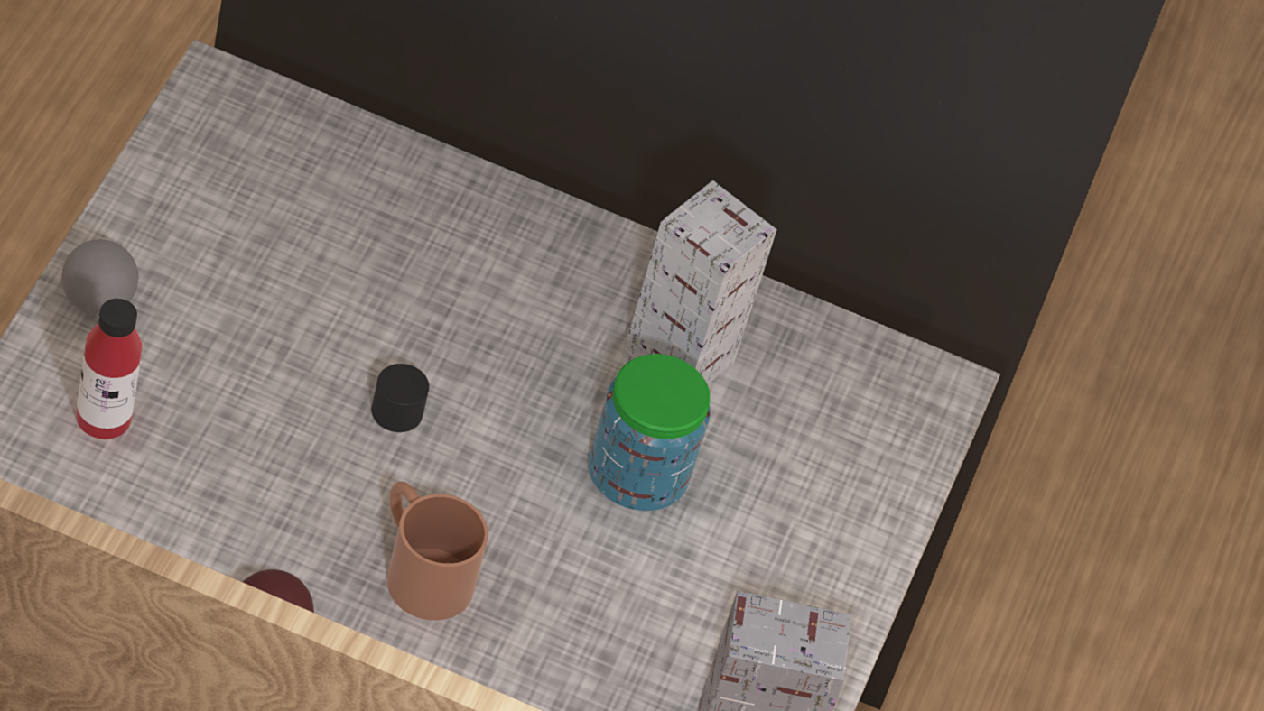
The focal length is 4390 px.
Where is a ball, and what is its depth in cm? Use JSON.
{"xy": [98, 275], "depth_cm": 365.1}
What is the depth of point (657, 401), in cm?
360.2
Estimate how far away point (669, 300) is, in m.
3.686
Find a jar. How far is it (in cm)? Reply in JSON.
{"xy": [650, 432], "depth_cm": 359.0}
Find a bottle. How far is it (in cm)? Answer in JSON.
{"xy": [109, 372], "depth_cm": 355.0}
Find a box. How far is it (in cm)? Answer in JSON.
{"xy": [701, 282], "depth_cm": 364.4}
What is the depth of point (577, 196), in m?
4.017
